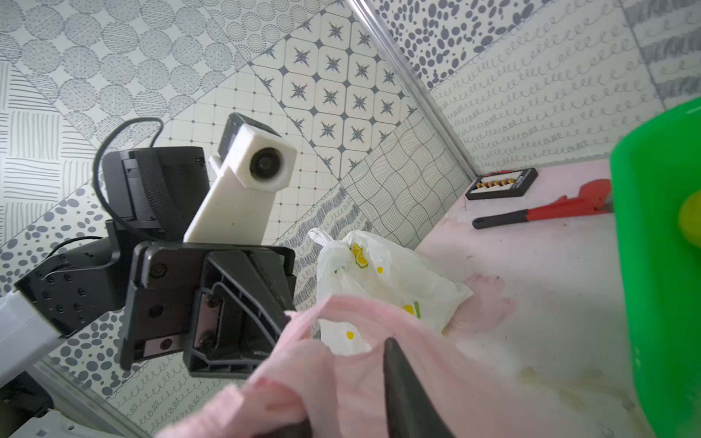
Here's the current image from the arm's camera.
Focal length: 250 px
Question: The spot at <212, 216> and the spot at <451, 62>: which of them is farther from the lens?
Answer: The spot at <451, 62>.

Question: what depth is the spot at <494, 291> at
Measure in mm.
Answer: Close to 383 mm.

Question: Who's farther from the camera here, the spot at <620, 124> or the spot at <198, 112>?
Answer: The spot at <198, 112> is deeper.

